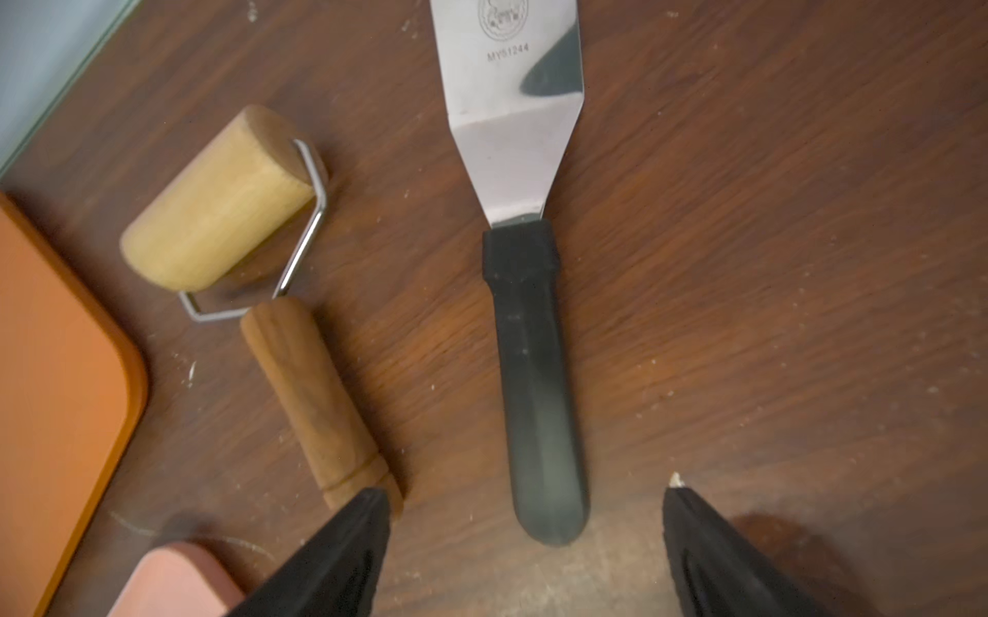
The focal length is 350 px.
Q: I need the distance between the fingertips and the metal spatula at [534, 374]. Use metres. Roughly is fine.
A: roughly 0.06 meters
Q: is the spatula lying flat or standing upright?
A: lying flat
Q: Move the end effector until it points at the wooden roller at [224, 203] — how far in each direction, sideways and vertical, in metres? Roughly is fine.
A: left by 0.13 meters; up by 0.06 meters
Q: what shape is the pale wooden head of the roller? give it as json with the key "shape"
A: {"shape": "cylinder"}
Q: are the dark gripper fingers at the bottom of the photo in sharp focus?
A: no, they look blurry.
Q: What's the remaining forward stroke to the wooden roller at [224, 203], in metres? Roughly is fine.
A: roughly 0.10 meters
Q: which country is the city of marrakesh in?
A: marrakesh is in morocco.
